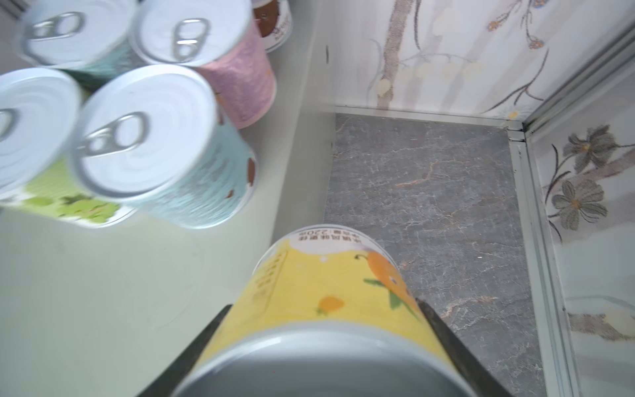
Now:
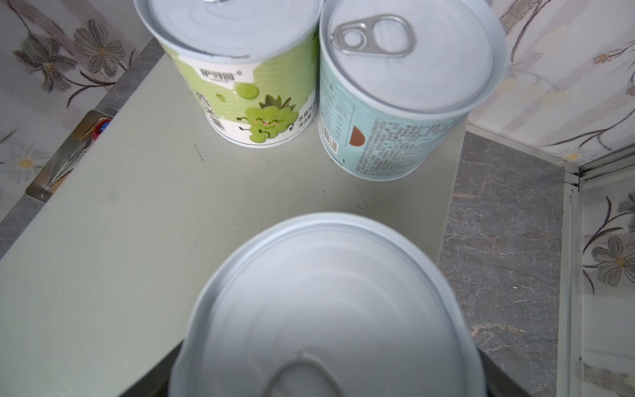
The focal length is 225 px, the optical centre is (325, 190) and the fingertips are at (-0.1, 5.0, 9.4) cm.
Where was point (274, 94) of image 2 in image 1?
[69, 194]
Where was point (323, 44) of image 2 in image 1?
[71, 157]
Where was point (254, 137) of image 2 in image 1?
[94, 221]
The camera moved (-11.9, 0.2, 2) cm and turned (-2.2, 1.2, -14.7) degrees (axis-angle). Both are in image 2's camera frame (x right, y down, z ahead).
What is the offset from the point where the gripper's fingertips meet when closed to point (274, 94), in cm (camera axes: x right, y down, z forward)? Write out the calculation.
Match in image 1: (69, 194)
Lens distortion: small
With the camera's turn undone = (69, 194) rotated by (2.2, -1.2, 14.7) degrees = (65, 118)
Parallax in x = 65 - 274 = -209 px
Pixels from centre = 65 - 325 = -260 px
Depth = (focal length · move right - pixels from centre · move ahead) / parallax = (225 · (-11.9) - (-260) · 2) / (-209) = (-2677.5 - (-520)) / (-209) = -2157.5 / (-209) = 10.3 cm
Right of the camera ≈ -2.4 cm
Down from the camera ≈ -4.1 cm
Offset = (right, down, depth) - fingertips = (-2.4, -4.1, 10.3) - (-0.1, 5.0, 9.4) = (-2.3, -9.1, 0.9) cm
Would closing now pinch that exact spot? no
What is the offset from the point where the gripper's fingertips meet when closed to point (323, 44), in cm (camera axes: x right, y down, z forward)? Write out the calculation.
Match in image 1: (71, 157)
Lens distortion: small
With the camera's turn undone = (71, 157) rotated by (2.2, -1.2, 14.7) degrees = (75, 81)
Parallax in x = 75 - 323 = -248 px
Pixels from centre = 75 - 325 = -250 px
Depth = (focal length · move right - pixels from centre · move ahead) / parallax = (225 · (-11.9) - (-250) · 2) / (-248) = (-2677.5 - (-500)) / (-248) = -2177.5 / (-248) = 8.8 cm
Right of the camera ≈ -0.1 cm
Down from the camera ≈ -5.4 cm
Offset = (right, down, depth) - fingertips = (-0.1, -5.4, 8.8) - (-0.1, 5.0, 9.4) = (0.0, -10.4, -0.6) cm
Would closing now pinch that exact spot? no
